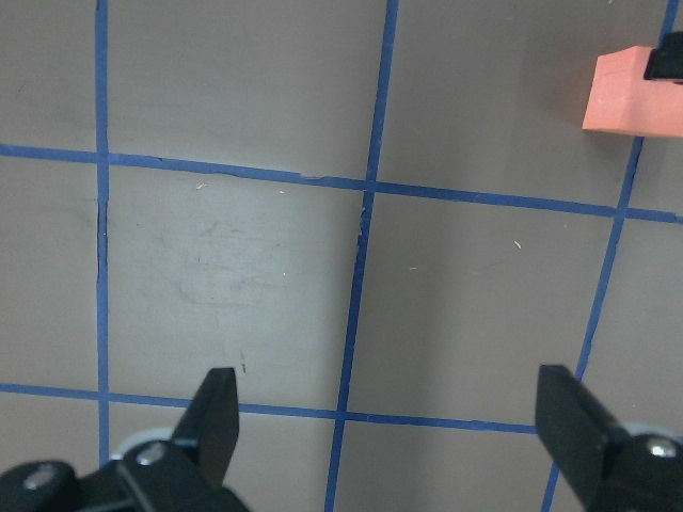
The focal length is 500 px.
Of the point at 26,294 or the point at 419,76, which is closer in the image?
the point at 419,76

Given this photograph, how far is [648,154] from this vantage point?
46.2cm

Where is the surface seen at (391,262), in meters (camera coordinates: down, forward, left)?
(0.008, 0.478, -0.039)

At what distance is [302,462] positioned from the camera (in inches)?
20.84

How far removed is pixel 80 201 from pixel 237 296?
0.165 m

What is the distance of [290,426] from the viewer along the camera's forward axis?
0.518m

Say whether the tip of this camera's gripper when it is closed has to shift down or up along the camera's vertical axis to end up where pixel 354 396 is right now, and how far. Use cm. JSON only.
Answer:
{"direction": "down", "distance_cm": 10.7}

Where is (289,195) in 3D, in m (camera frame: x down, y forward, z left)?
(-0.054, 0.458, 0.056)

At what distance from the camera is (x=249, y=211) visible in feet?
1.511

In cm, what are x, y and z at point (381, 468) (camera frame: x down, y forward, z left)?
(23.0, 53.5, -3.3)

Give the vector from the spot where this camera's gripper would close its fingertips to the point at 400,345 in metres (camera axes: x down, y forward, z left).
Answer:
(0.052, 0.340, -0.039)

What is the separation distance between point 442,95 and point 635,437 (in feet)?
1.256

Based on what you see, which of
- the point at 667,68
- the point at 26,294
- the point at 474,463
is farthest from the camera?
the point at 474,463

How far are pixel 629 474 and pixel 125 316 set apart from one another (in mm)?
475

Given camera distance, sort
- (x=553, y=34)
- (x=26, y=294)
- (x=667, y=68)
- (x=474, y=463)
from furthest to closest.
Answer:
(x=474, y=463)
(x=26, y=294)
(x=553, y=34)
(x=667, y=68)

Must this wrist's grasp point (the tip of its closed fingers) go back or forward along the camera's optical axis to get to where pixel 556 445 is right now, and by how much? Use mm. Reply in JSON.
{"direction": "back", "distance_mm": 29}

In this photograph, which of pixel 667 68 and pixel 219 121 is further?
pixel 219 121

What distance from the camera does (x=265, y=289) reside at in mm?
480

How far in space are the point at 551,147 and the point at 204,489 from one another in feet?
1.474

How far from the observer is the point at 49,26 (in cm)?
41.5

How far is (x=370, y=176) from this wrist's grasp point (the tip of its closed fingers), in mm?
317

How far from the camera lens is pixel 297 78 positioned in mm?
433

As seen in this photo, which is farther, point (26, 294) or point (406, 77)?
point (26, 294)

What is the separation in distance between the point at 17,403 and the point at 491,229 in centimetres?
50.1

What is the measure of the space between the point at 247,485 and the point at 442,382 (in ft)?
0.777

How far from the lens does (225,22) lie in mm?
420

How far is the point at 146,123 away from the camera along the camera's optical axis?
1.437 feet
